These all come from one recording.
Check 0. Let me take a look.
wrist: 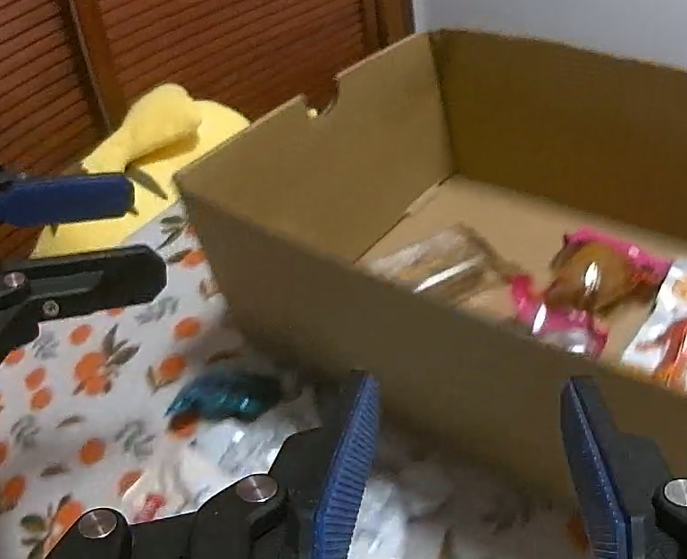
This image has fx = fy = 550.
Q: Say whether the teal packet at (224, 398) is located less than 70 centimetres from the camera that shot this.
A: yes
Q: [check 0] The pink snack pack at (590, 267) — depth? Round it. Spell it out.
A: twenty-nine centimetres
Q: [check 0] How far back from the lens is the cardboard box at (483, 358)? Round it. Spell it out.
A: eighteen centimetres
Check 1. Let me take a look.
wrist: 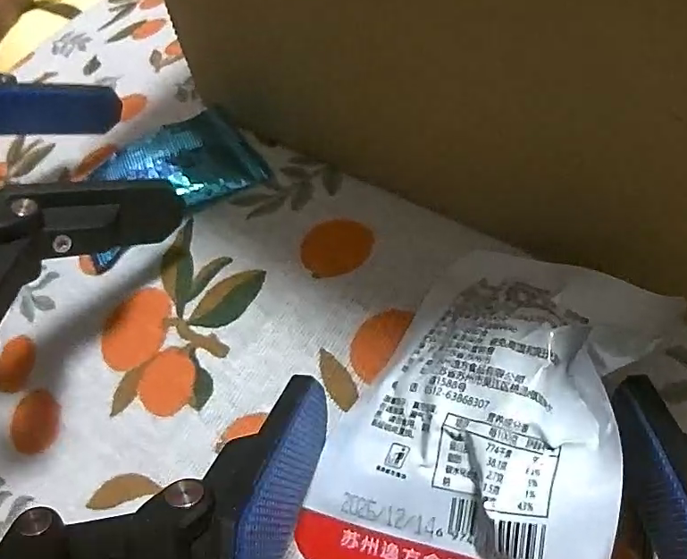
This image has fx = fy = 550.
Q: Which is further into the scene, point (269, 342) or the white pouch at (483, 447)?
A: point (269, 342)
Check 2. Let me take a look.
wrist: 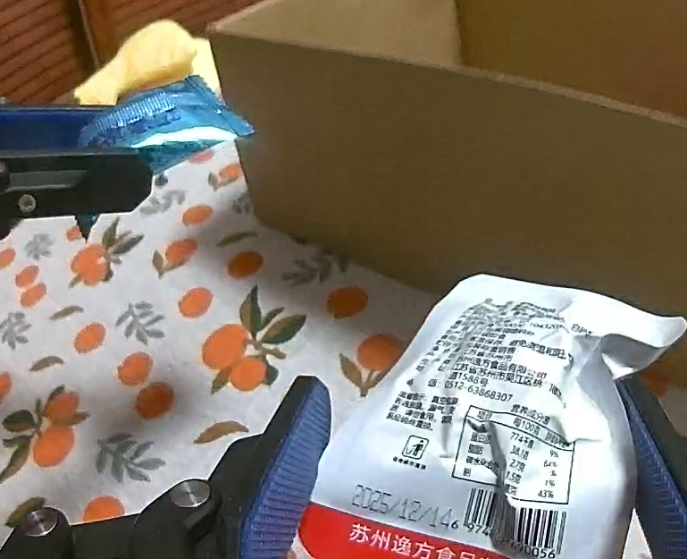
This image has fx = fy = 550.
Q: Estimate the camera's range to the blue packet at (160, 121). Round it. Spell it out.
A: fifteen centimetres
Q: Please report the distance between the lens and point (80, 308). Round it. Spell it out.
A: thirty centimetres
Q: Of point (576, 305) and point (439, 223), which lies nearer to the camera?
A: point (576, 305)
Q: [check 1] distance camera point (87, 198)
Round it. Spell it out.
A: thirteen centimetres
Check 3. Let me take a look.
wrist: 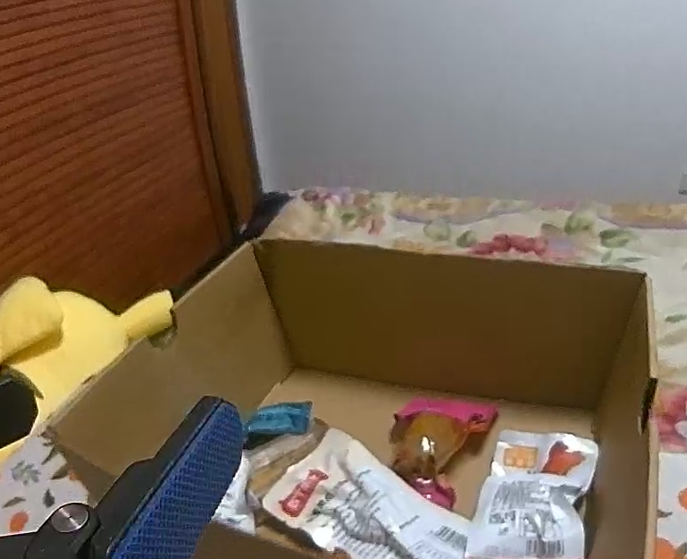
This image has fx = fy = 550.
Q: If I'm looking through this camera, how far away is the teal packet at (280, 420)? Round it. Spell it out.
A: forty centimetres
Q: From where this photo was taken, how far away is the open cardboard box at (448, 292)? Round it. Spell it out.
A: thirty-nine centimetres
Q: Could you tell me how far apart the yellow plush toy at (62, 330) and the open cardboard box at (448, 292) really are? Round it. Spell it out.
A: fifty-eight centimetres
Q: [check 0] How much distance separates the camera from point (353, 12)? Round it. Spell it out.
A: one hundred eighteen centimetres
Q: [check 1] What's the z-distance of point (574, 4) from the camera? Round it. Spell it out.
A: eight centimetres
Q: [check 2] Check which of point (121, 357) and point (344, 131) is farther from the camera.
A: point (121, 357)
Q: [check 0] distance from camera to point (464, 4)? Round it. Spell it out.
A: two hundred six centimetres
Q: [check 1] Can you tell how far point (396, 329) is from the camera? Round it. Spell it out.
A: fourteen centimetres
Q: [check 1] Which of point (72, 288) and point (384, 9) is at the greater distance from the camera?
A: point (72, 288)
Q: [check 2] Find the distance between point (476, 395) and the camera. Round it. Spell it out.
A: eleven centimetres
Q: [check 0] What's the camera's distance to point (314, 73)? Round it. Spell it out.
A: one hundred fifteen centimetres
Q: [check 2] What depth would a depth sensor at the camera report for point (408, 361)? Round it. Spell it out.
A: twelve centimetres
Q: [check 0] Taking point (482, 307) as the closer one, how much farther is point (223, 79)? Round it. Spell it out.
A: sixty-four centimetres
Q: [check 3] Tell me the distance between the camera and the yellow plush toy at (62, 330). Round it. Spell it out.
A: seventy-one centimetres
